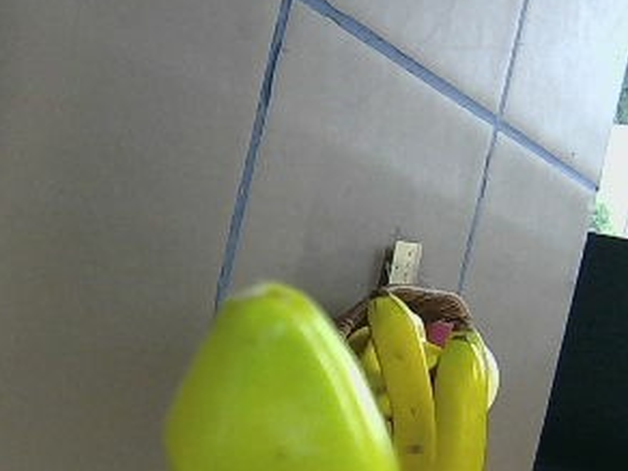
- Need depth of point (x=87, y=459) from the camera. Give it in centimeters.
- 52.7 centimeters
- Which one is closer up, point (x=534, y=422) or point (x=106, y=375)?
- Point (x=106, y=375)
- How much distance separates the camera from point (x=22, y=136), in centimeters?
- 44.5 centimeters
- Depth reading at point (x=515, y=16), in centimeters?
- 96.3 centimeters
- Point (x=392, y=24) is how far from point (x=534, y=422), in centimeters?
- 70.0 centimeters
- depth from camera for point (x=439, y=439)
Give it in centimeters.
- 71.0 centimeters
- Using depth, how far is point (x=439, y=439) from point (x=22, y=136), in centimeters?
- 39.1 centimeters
